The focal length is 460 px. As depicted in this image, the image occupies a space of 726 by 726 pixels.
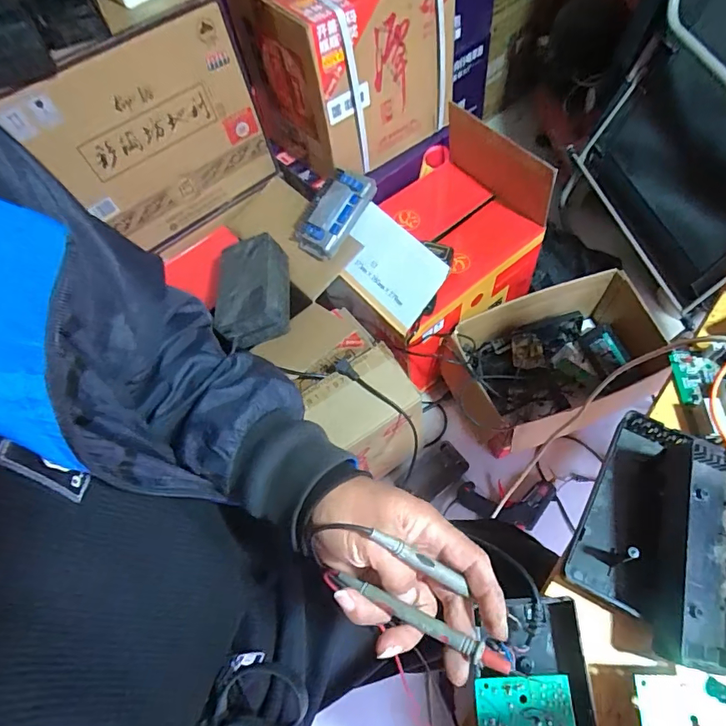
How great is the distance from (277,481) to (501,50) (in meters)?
1.457

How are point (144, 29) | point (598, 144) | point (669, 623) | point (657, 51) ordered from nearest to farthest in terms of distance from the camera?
point (669, 623) → point (144, 29) → point (657, 51) → point (598, 144)

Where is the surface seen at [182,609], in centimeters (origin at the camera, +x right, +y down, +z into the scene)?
(-12.1, 17.0, 32.8)

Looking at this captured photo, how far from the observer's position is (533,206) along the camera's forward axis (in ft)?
2.899

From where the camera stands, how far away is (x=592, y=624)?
347mm

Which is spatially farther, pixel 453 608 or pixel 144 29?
pixel 144 29

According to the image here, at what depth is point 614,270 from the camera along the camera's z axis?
922 mm

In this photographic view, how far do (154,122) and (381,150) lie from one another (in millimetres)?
382

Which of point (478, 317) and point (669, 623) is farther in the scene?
point (478, 317)

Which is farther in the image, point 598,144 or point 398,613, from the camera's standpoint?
point 598,144

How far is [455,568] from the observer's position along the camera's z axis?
0.298m

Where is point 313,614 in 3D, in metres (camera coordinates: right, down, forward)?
(-0.047, 0.258, 0.468)

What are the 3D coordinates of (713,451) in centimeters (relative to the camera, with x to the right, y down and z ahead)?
(29.6, 7.5, 35.0)

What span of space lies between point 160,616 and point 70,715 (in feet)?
0.213

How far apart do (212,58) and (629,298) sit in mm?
870

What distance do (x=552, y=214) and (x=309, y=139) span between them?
0.680 meters

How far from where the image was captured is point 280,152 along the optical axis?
1001 mm

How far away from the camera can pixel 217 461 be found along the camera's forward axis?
0.356 m

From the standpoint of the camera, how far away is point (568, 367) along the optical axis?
1003 millimetres

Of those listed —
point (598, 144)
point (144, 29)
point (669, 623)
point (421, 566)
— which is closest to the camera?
point (421, 566)

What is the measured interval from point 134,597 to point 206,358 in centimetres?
17.1

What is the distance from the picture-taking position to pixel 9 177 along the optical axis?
25.0 centimetres

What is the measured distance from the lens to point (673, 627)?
12.71 inches
